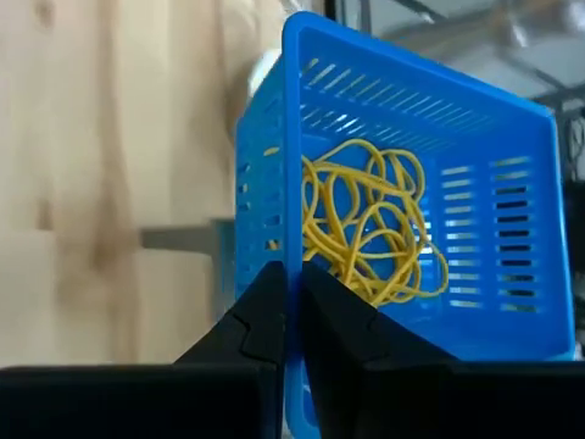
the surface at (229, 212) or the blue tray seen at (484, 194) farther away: The surface at (229, 212).
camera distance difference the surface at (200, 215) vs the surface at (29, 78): 8 cm.
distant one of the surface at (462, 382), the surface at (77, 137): The surface at (77, 137).
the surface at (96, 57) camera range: 29 cm.
